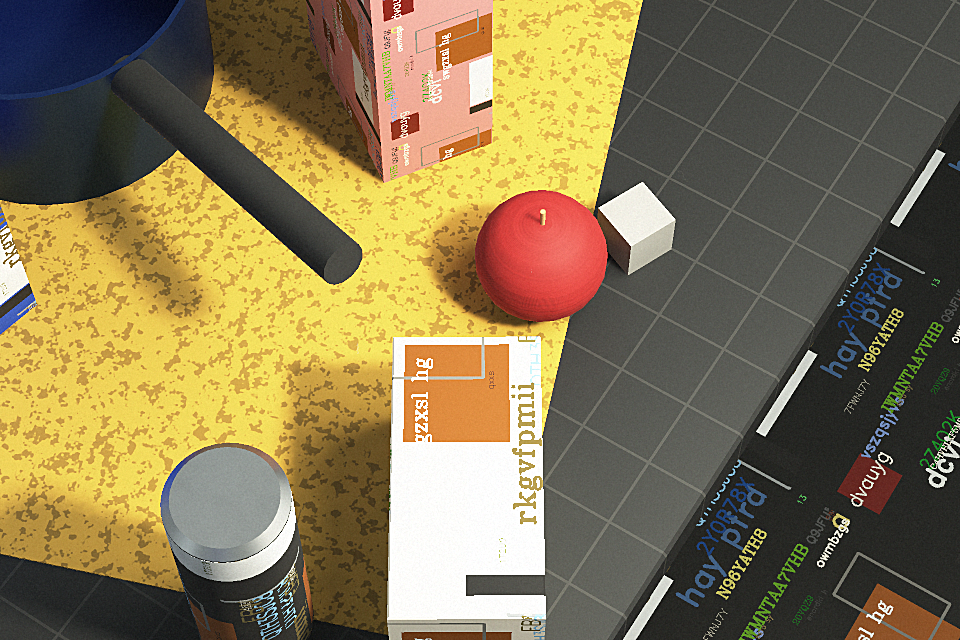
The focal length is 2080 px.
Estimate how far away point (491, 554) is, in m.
0.883
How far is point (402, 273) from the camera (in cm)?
104.5
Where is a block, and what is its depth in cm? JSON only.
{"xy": [636, 228], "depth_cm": 102.7}
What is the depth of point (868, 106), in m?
1.097
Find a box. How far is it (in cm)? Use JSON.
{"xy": [466, 490], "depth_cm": 89.8}
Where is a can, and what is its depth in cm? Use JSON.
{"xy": [237, 545], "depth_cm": 82.5}
